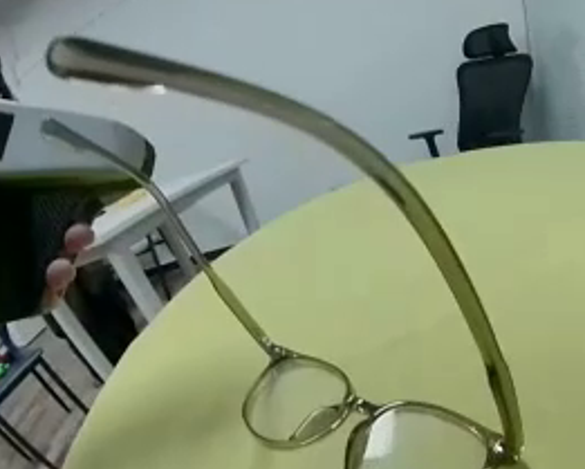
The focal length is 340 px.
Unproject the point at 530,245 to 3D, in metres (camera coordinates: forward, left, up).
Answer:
(0.226, -0.186, -0.002)

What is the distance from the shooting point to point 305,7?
84.37 inches

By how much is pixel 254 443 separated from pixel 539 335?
0.522 feet

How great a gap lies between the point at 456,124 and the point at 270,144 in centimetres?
131.4

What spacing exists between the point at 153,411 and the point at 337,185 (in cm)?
242.3

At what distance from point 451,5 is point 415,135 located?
2.933 ft

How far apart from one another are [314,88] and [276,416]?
2.421 m

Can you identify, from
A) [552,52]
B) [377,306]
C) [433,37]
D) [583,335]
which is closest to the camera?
[583,335]

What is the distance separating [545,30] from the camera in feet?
4.470

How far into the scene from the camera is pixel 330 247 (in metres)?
0.354

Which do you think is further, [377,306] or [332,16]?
[332,16]

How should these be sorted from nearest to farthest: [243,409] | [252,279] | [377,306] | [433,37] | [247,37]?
1. [243,409]
2. [377,306]
3. [252,279]
4. [433,37]
5. [247,37]

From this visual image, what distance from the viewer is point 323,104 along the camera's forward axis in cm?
235.0

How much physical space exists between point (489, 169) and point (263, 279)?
0.385 m

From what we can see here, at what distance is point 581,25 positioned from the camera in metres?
1.029

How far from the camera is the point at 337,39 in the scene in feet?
7.078

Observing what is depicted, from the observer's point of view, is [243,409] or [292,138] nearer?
[243,409]

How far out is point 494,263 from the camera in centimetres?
21.9

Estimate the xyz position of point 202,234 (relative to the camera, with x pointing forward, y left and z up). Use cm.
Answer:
(300.1, 75.8, 1.0)

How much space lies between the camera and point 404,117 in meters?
2.208

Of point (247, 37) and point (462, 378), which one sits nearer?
point (462, 378)

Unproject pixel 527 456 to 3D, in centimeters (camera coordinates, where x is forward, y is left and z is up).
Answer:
(8.6, -8.3, -8.2)

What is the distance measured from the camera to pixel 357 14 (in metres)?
2.059
